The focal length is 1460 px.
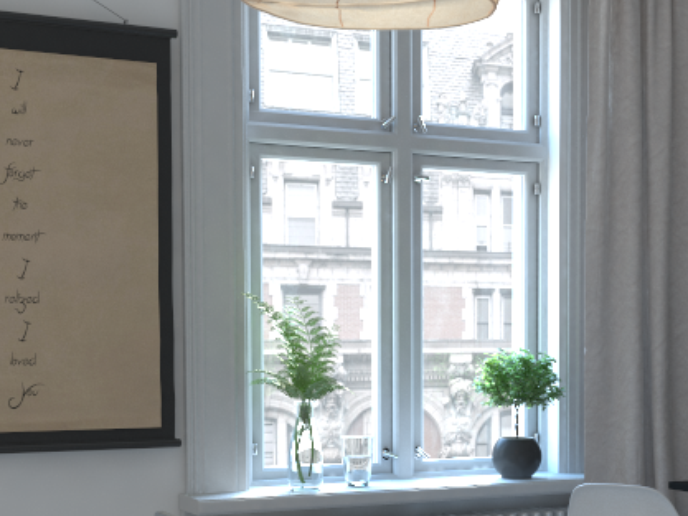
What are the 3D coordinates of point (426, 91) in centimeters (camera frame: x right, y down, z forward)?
(26, -51, 462)

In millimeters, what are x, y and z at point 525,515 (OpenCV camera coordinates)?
(548, 781, 4385)

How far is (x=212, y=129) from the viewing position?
4197mm

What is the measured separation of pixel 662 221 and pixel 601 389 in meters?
0.55

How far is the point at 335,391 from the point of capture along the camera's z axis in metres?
4.45

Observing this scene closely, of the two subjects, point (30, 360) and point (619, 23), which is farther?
point (619, 23)

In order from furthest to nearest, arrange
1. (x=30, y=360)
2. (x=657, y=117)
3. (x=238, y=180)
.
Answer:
1. (x=657, y=117)
2. (x=238, y=180)
3. (x=30, y=360)

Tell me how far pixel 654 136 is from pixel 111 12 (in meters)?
1.63

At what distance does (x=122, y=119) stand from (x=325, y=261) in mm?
754

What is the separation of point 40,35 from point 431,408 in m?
1.58

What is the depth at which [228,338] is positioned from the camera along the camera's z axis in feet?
13.7

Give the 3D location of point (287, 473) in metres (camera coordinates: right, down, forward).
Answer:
(-0.16, 0.61, 4.18)

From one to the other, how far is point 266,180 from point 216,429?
0.76 meters

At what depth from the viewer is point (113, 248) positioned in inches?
159

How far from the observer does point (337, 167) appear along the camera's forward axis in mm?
4492

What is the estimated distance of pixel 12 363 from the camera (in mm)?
3937

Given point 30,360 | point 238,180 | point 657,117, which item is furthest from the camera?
point 657,117

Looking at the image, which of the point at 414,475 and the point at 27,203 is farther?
the point at 414,475

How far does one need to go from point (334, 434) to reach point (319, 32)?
120 cm

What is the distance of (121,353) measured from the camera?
159 inches

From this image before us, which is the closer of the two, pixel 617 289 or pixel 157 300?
pixel 157 300

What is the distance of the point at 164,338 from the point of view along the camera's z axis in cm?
409

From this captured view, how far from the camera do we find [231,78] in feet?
13.9
